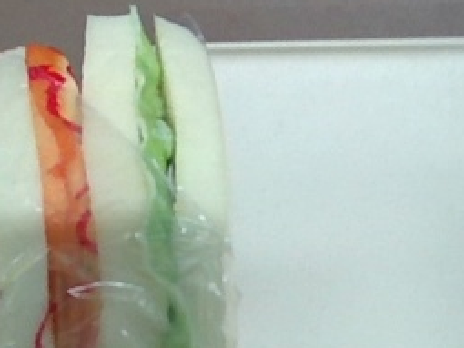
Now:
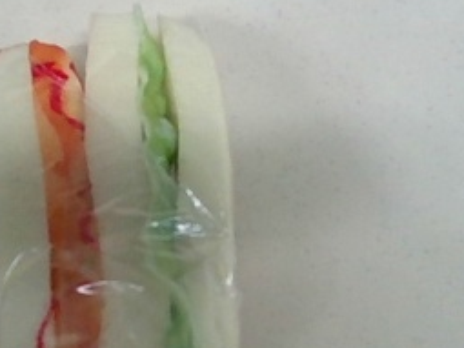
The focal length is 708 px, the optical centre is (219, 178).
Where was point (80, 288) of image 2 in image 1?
moved
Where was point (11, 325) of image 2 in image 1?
moved
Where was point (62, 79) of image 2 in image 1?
moved
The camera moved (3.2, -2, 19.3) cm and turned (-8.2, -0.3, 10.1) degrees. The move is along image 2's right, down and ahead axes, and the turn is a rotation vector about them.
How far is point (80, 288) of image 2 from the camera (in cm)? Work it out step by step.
In image 1: it moved, so can't triangulate
Estimated depth: about 13.6 cm
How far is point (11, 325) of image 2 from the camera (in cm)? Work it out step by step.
In image 1: it moved, so can't triangulate
Estimated depth: about 13.6 cm
